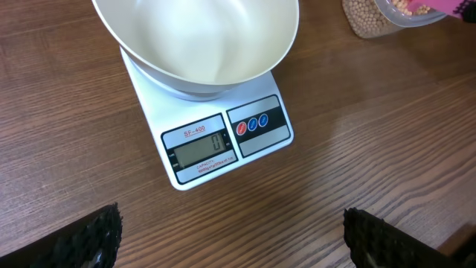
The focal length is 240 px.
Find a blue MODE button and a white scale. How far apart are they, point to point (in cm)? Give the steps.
Blue MODE button: pixel (263, 118), depth ≈ 27.7 cm
White scale: pixel (213, 134), depth ≈ 25.6 cm
Offset across the image ≈ 5.8 cm
Depth offset = 27.7 - 25.6 = 2.1 cm
Total distance = √(offset across the image² + depth offset²) = √(5.8² + 2.1²) = 6.2 cm
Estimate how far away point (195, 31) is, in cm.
24.9
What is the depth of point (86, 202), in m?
0.225
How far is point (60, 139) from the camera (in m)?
0.228
